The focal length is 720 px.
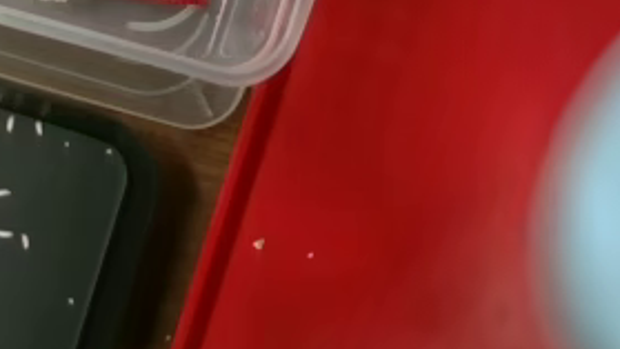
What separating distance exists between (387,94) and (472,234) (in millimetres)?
78

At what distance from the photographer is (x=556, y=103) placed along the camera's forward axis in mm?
352

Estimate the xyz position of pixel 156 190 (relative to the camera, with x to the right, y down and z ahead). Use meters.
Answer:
(-0.065, 0.007, 0.303)

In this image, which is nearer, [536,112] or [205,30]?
[205,30]

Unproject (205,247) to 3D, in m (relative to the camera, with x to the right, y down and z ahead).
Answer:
(-0.044, 0.031, 0.301)

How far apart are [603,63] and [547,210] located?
0.075 metres

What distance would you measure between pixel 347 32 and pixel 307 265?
0.344ft

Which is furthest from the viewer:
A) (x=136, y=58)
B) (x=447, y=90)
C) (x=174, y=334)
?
(x=447, y=90)

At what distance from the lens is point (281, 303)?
12.68 inches

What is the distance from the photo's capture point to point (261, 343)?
0.321m

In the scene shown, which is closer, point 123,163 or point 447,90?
point 123,163

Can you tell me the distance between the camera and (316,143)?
32.1 cm

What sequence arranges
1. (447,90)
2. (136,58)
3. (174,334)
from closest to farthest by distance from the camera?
(136,58)
(174,334)
(447,90)

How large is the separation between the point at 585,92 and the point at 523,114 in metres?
0.034

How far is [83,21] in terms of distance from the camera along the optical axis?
0.941ft

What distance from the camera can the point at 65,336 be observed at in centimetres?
29.7

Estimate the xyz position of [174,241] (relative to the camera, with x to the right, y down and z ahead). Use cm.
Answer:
(-5.9, 2.9, 30.8)

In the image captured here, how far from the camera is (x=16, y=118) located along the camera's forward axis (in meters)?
0.287

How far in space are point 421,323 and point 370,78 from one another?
0.383 feet

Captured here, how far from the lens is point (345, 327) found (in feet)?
1.087

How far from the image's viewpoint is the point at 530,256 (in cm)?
35.5

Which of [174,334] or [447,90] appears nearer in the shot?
[174,334]

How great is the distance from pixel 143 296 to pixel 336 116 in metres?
0.116
